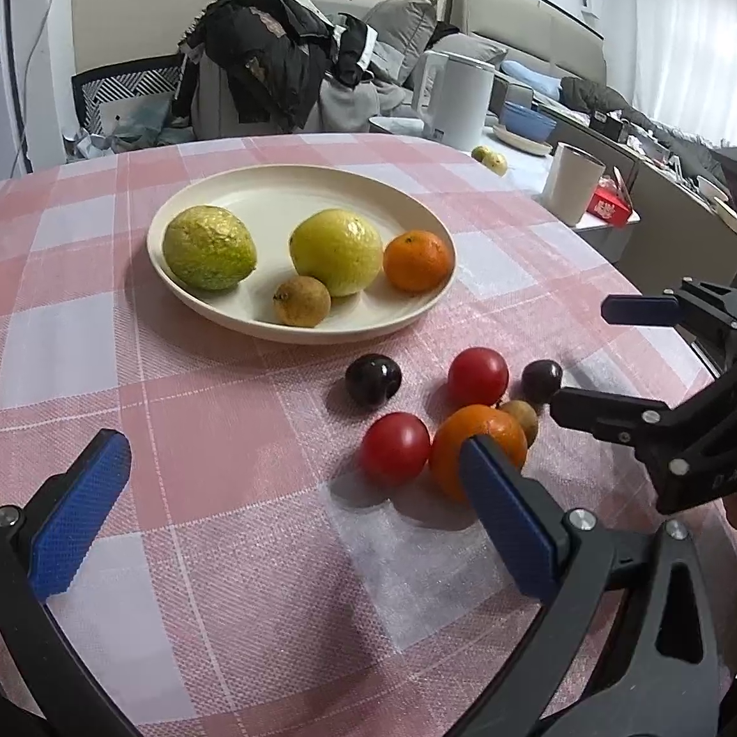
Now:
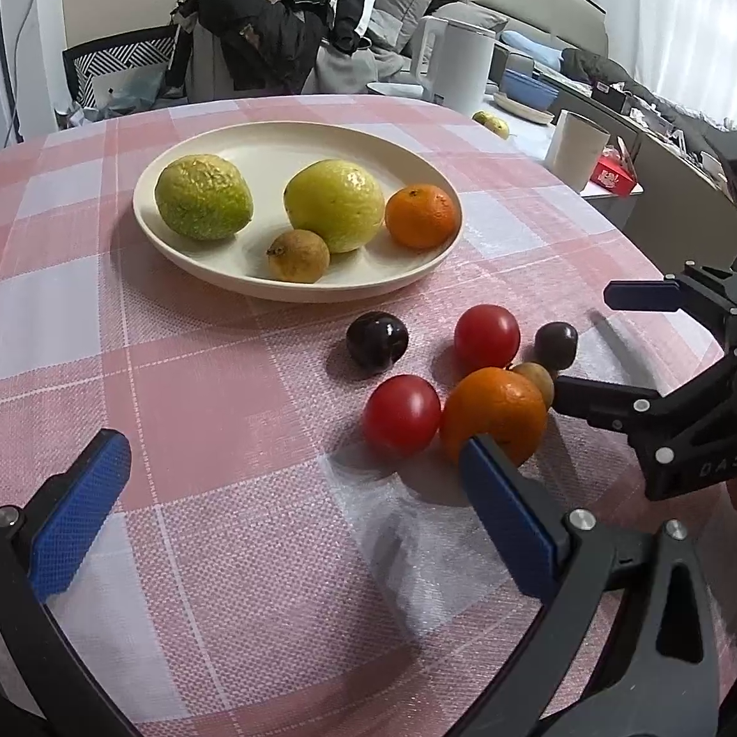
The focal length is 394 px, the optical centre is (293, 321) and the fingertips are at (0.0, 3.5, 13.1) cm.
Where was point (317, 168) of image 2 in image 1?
[320, 218]
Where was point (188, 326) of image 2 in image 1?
[199, 364]
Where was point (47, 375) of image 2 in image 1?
[67, 404]
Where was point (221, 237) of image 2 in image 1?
[228, 286]
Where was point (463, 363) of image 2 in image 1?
[454, 399]
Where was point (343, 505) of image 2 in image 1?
[340, 528]
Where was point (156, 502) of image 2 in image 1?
[170, 523]
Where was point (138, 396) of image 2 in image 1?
[154, 427]
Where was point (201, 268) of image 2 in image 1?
[211, 310]
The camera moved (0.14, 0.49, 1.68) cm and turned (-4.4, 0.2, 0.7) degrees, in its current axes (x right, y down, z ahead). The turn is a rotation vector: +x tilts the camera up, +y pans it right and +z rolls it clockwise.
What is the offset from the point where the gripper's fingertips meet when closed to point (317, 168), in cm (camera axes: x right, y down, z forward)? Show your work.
Same point in image 1: (320, 218)
Lens distortion: too large to triangulate
Estimated depth ≈ 19.2 cm
Right of the camera ≈ 1.2 cm
Down from the camera ≈ -7.9 cm
Offset = (right, down, depth) - fingertips = (1.2, -7.9, 19.2) - (0.0, 3.5, 13.1) = (1.2, -11.4, 6.1) cm
Between the fingers? no
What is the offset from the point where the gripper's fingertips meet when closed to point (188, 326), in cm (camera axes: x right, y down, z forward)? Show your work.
Same point in image 1: (199, 364)
Lens distortion: too large to triangulate
Estimated depth ≈ 18.3 cm
Right of the camera = (x - centre x) * depth / focal length = (188 - 293) * 18.3 / 394 = -4.9 cm
Down from the camera = (y - centre y) * depth / focal length = (326 - 321) * 18.3 / 394 = 0.2 cm
Offset = (right, down, depth) - fingertips = (-4.9, 0.2, 18.3) - (0.0, 3.5, 13.1) = (-4.9, -3.3, 5.2) cm
Between the fingers? no
